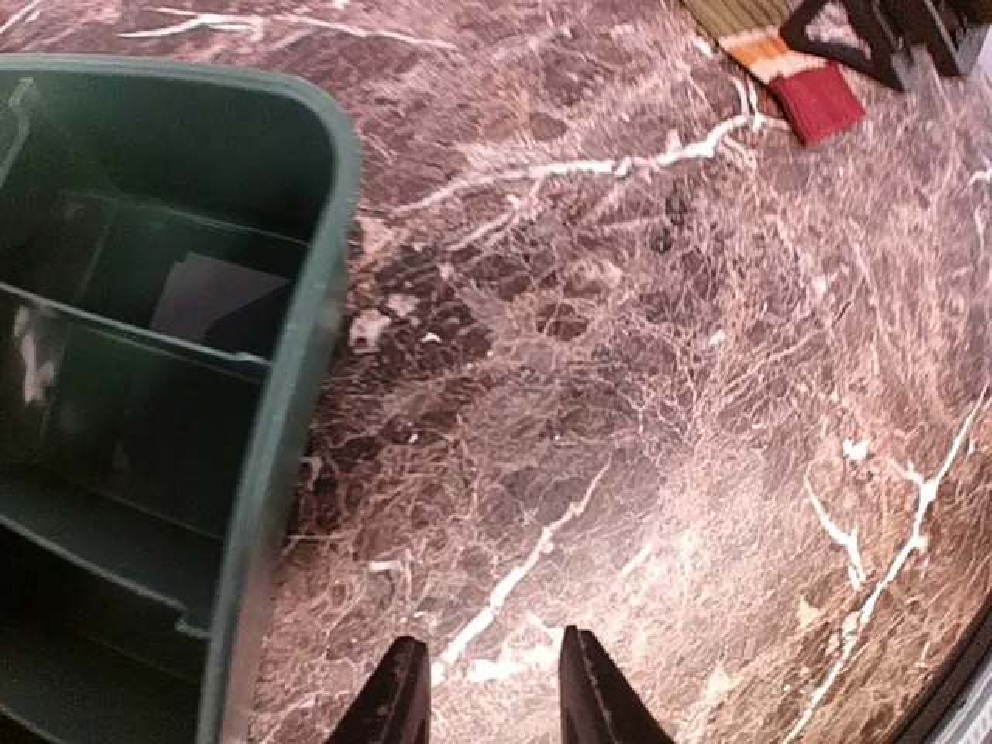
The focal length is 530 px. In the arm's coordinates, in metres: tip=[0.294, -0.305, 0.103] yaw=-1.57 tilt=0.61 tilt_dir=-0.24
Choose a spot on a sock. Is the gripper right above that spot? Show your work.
Sock: pixel (800, 86)
Going straight down, the gripper lands at: (453, 570)
Error right in the image ≈ 0.186 m
Error up in the image ≈ 0.228 m
Image right, in the arm's axes = (cos(yaw), sin(yaw)) = (cos(-1.57), sin(-1.57)) = (0.001, -1.000)
Image up, in the arm's axes = (-sin(yaw), cos(yaw)) = (1.000, 0.001)
Move = error right × image right + error up × image up = 0.186 × (0.001, -1.000) + 0.228 × (1.000, 0.001) = (0.228, -0.186) m
New position = tip + move = (0.294, -0.305) + (0.228, -0.186) = (0.522, -0.491) m
Distance to move = √(0.228² + (-0.186)²) = 0.294 m
Lined up (within 0.02 m)? 0.294 ≥ 0.02, so no
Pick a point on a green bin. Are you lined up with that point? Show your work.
Green bin: pixel (265, 465)
Going straight down, the gripper lands at: (453, 570)
Error right in the image ≈ -0.043 m
Error up in the image ≈ 0.037 m
Image right, in the arm's axes = (cos(yaw), sin(yaw)) = (cos(-1.57), sin(-1.57)) = (0.001, -1.000)
Image up, in the arm's axes = (-sin(yaw), cos(yaw)) = (1.000, 0.001)
Move = error right × image right + error up × image up = -0.043 × (0.001, -1.000) + 0.037 × (1.000, 0.001) = (0.037, 0.043) m
New position = tip + move = (0.294, -0.305) + (0.037, 0.043) = (0.331, -0.262) m
Distance to move = √(0.037² + 0.043²) = 0.057 m
Lined up (within 0.02 m)? 0.057 ≥ 0.02, so no
